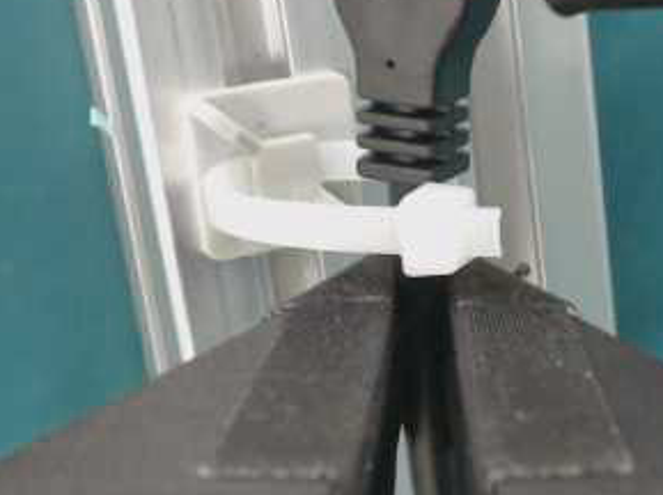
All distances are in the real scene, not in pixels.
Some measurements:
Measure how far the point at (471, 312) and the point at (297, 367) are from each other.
2.3 cm
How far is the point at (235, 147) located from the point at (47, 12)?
3.9 cm
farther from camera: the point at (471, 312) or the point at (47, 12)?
the point at (47, 12)
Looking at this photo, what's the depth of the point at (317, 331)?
12.4 cm
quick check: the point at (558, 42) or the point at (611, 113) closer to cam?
the point at (558, 42)
